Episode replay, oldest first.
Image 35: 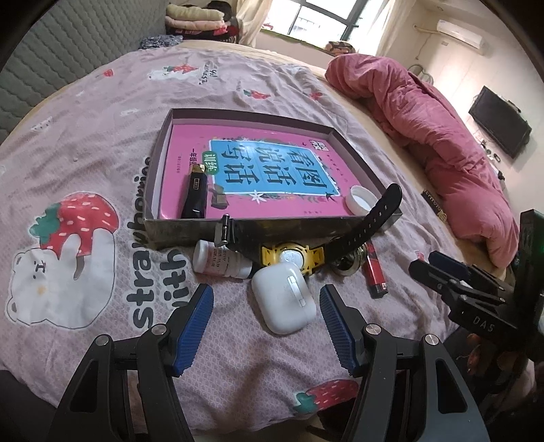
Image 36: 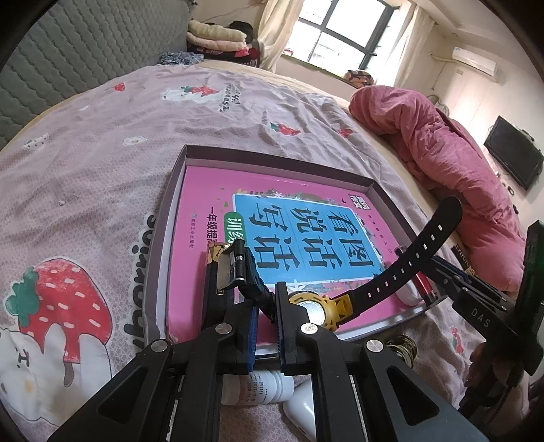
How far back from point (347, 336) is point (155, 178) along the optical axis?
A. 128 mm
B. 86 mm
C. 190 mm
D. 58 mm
D
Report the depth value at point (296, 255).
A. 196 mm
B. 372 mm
A
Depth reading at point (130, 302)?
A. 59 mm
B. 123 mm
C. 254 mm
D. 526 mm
B
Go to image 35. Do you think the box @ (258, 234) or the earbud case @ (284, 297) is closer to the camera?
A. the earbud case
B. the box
A
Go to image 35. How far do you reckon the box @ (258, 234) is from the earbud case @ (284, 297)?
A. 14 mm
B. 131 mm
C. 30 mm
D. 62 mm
D
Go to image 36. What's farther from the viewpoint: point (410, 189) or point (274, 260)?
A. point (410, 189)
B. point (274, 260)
A
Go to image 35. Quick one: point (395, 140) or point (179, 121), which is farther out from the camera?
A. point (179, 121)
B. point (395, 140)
B
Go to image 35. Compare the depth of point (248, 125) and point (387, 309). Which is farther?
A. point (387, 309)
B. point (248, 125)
B
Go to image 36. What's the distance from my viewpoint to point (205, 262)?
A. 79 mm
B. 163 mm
B
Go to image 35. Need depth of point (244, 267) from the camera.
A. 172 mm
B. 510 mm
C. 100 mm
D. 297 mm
A
